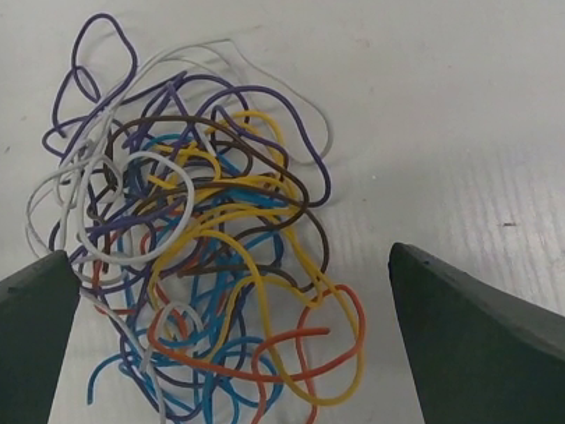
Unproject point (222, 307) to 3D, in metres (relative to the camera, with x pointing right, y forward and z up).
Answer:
(-0.023, 0.206, -0.036)

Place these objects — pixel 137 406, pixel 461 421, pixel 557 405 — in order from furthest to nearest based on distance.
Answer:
1. pixel 137 406
2. pixel 461 421
3. pixel 557 405

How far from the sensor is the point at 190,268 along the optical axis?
0.199 metres

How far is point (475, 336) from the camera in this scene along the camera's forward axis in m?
0.102

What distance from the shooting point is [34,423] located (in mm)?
116

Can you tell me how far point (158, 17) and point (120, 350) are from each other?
142mm

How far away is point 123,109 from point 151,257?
7.4 centimetres

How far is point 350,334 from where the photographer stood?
201 millimetres

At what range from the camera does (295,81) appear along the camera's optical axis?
214 mm

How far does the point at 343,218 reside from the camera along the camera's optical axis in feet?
0.674

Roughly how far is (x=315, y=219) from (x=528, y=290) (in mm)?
76

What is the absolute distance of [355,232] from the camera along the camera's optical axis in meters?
0.204

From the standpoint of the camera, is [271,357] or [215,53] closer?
[271,357]

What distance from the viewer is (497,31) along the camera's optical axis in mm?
199

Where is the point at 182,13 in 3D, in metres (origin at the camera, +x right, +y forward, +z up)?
(-0.043, 0.227, 0.085)

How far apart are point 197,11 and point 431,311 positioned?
0.534ft

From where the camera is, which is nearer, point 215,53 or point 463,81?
point 463,81

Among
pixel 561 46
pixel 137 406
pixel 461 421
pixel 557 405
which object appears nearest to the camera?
pixel 557 405

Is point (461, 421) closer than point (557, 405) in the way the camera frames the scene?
No

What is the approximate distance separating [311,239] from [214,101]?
0.068 m

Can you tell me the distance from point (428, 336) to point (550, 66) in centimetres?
12.1

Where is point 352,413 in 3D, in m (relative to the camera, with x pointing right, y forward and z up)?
(0.025, 0.199, -0.072)

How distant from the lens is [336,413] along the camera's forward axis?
0.201m
